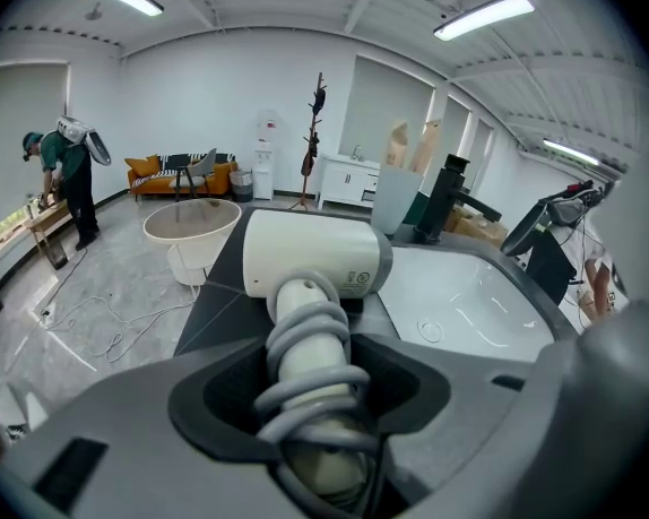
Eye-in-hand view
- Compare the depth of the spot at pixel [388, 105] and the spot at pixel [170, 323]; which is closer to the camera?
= spot at pixel [170, 323]
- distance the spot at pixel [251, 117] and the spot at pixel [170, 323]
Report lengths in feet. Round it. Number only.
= 9
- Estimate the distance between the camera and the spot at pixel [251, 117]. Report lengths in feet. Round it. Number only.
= 6
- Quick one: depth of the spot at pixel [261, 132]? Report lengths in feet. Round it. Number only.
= 6
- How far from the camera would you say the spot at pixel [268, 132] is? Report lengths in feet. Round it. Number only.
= 6
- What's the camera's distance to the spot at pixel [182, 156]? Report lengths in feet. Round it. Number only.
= 6
